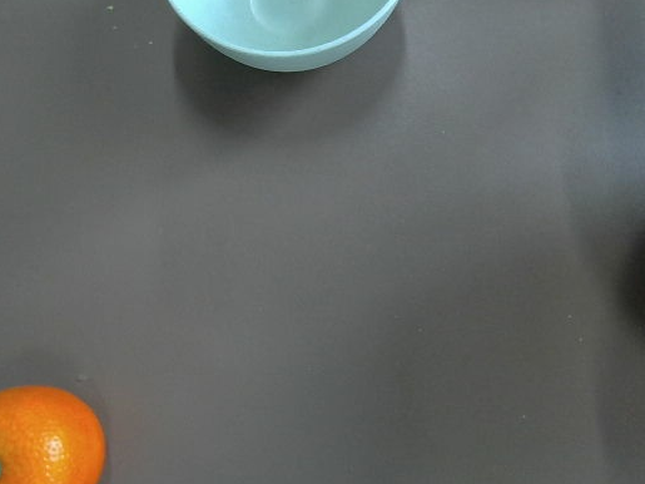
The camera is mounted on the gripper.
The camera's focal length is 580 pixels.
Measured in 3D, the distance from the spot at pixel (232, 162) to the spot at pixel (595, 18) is 22.5cm.
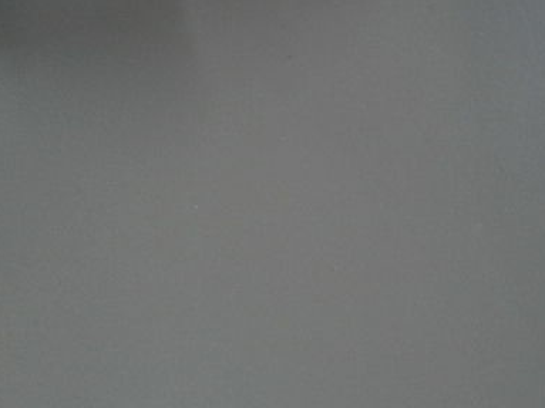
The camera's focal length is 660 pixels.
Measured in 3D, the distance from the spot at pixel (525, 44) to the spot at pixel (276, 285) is 19.0cm.
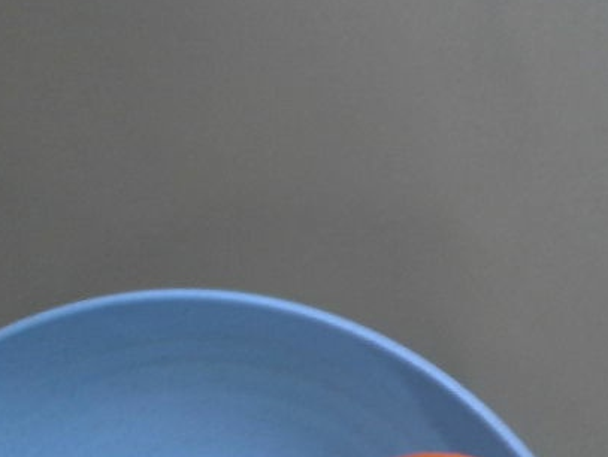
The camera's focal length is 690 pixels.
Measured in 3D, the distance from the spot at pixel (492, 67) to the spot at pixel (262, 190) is 8.3cm.
